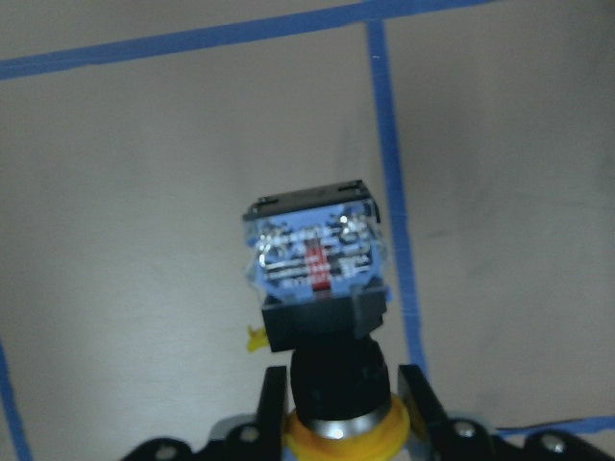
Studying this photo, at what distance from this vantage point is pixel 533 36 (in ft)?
0.775

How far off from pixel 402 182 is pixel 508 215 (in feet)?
0.205

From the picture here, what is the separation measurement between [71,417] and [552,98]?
336 mm

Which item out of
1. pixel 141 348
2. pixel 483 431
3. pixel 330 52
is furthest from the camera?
pixel 141 348

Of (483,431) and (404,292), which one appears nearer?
(483,431)

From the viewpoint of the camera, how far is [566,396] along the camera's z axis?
10.36 inches

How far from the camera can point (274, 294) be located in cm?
11.7

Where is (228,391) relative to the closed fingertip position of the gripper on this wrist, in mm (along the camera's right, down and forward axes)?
(-61, 39, 109)

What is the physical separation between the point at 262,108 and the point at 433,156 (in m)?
0.098

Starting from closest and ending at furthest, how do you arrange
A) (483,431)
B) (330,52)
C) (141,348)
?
(483,431)
(330,52)
(141,348)

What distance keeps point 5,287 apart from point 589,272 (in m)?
0.336

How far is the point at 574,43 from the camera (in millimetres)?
236

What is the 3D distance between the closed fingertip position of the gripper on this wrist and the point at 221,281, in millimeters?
121

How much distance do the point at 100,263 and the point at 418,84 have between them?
0.206 metres

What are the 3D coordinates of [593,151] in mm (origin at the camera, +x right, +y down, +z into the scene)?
(155, -43, 244)

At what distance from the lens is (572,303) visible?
256mm

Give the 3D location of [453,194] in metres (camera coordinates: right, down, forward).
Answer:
(0.080, -0.020, 0.249)

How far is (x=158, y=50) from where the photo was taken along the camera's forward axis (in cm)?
24.2

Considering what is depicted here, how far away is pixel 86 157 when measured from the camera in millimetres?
251

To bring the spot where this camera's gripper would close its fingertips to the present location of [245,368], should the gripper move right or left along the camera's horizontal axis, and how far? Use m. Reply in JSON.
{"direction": "left", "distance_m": 0.050}

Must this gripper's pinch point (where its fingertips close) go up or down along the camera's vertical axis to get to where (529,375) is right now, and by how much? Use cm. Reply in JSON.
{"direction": "down", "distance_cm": 2.7}

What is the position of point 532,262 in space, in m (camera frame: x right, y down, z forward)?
(0.127, 0.018, 0.253)

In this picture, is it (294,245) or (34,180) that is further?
(34,180)

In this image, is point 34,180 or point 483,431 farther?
point 34,180

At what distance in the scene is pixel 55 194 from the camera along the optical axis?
25.3 centimetres

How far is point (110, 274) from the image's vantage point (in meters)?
0.261

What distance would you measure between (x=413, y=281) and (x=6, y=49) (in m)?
0.261
